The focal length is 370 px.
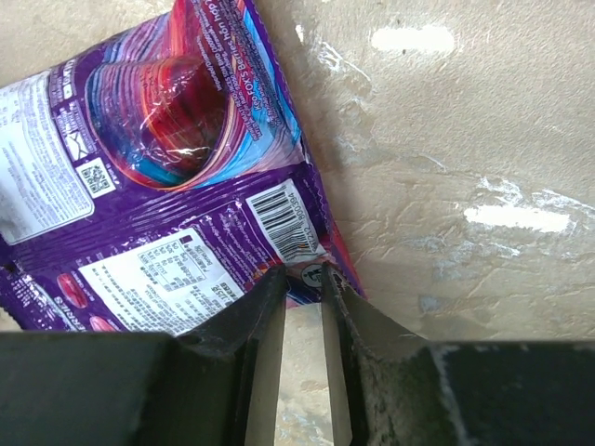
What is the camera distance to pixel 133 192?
129 mm

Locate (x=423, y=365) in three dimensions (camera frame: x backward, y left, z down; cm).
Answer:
(-3.3, -1.1, 1.2)

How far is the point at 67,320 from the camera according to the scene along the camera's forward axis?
6.52 inches

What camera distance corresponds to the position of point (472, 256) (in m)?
0.139

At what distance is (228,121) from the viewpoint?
0.116 meters

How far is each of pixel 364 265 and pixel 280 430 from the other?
110 millimetres

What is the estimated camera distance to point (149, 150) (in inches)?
4.78

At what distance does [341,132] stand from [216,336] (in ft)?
0.294

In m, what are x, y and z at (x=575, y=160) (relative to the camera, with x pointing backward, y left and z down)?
(-0.120, -0.090, -0.023)

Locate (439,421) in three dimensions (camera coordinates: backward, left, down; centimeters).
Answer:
(-3.0, -1.1, 1.6)

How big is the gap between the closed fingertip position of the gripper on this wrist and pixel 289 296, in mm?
11

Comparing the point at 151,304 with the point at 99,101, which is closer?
the point at 99,101

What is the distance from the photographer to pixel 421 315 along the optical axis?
15.2 centimetres

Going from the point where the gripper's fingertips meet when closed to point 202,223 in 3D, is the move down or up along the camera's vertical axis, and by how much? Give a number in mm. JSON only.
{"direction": "up", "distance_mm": 20}

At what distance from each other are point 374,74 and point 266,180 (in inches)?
2.07

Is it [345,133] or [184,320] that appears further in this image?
[184,320]

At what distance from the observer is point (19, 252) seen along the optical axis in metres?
0.152

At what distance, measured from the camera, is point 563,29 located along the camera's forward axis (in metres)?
0.109

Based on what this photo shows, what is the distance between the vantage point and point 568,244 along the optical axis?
129 mm

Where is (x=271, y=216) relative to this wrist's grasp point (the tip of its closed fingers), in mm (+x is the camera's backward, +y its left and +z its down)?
(20, 10, -22)

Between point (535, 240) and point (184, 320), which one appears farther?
point (184, 320)

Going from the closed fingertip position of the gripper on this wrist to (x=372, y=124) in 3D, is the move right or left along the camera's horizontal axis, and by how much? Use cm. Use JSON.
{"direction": "right", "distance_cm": 2.6}

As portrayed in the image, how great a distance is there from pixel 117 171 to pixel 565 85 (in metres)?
0.150

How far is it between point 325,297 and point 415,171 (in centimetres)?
5.6

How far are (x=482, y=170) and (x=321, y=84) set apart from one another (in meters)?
0.065
